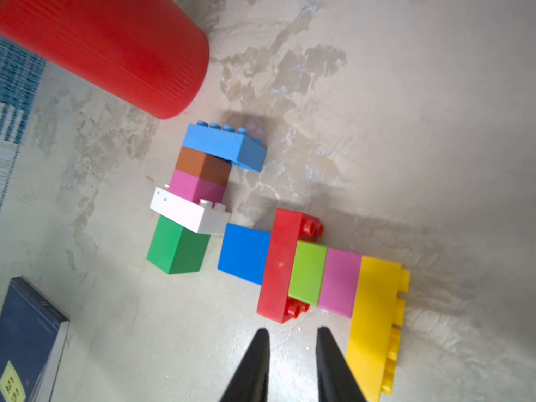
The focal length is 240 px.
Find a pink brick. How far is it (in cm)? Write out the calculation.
Pixel: (342, 263)
Endpoints: (322, 280), (357, 286)
Size in the image = √((357 - 322)² + (286 - 280)²) = 36 px
Actual size ≈ 1.9 cm
Depth = focal length · actual size / size in the image = 240 · 1.9 / 36 = 12.7 cm
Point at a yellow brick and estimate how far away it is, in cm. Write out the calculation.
Pixel: (384, 278)
Endpoints: (351, 327), (399, 334)
Size in the image = √((399 - 351)² + (334 - 327)²) = 49 px
Actual size ≈ 2.5 cm
Depth = focal length · actual size / size in the image = 240 · 2.5 / 49 = 12.2 cm
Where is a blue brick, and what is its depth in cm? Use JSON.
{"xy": [245, 241], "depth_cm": 16.4}
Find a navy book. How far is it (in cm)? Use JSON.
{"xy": [27, 344], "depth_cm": 32.2}
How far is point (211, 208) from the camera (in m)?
0.198
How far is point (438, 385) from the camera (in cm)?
13.2
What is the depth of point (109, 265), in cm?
28.5
